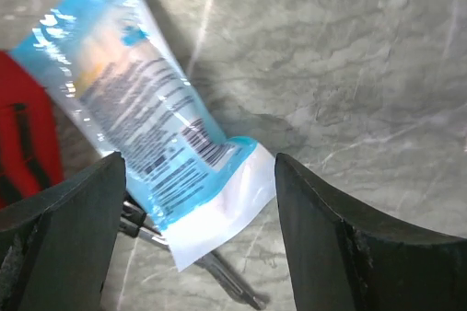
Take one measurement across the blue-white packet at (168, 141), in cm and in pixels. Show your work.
Actual span ≈ 17.2 cm
Endpoints: (60, 5), (239, 230)
Span in the image = √((239 - 60)² + (230 - 5)²) = 288 px
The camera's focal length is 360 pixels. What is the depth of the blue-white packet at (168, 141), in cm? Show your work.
Depth = focal length × actual span / span in the image = 360 × 17.2 / 288 = 21.5 cm
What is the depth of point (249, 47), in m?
0.202
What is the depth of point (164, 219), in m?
0.224
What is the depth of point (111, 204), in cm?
12.9
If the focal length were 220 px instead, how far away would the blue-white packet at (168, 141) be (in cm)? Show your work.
Depth = focal length × actual span / span in the image = 220 × 17.2 / 288 = 13.1 cm
